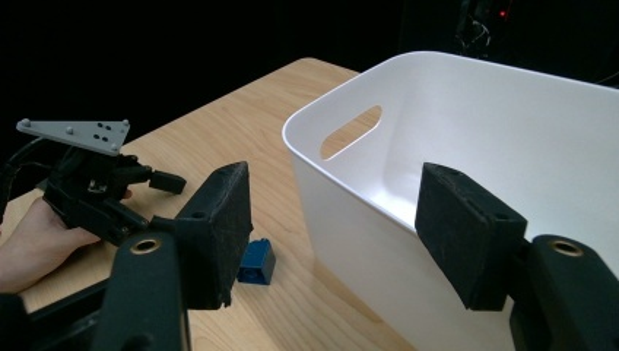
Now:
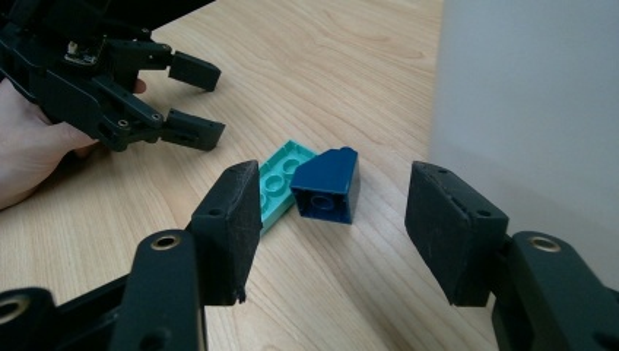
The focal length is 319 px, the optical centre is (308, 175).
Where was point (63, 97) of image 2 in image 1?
[85, 215]
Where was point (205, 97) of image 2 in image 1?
[174, 198]
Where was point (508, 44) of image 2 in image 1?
[314, 204]
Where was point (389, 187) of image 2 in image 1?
[293, 260]
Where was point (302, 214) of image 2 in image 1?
[239, 280]
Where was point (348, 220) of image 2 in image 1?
[266, 282]
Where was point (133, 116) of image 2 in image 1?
[129, 222]
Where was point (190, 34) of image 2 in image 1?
[161, 146]
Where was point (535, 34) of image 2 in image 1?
[318, 204]
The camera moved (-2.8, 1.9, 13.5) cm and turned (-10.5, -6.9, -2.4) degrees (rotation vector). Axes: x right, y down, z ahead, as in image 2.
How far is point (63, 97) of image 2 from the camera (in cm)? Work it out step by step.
In image 1: (85, 215)
Lens distortion: small
Without the rotation = (85, 215) rotated by (10.5, 6.9, 2.4) degrees = (138, 148)
Shift in x = 138 - 63 = 75 px
Pixels from centre = 138 - 308 = -170 px
Depth = (focal length · move right - pixels from centre · move ahead) / shift = (319 · (-2.8) - (-170) · 13.5) / 75 = (-893.2 - (-2295)) / 75 = 1401.8 / 75 = 18.7 cm
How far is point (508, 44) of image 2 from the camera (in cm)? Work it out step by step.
In image 1: (314, 204)
Lens distortion: small
Without the rotation = (314, 204) rotated by (10.5, 6.9, 2.4) degrees = (353, 146)
Shift in x = 353 - 508 = -155 px
Pixels from centre = 353 - 308 = 45 px
Depth = (focal length · move right - pixels from centre · move ahead) / shift = (319 · (-2.8) - 45 · 13.5) / (-155) = (-893.2 - 607.5) / (-155) = -1500.7 / (-155) = 9.7 cm
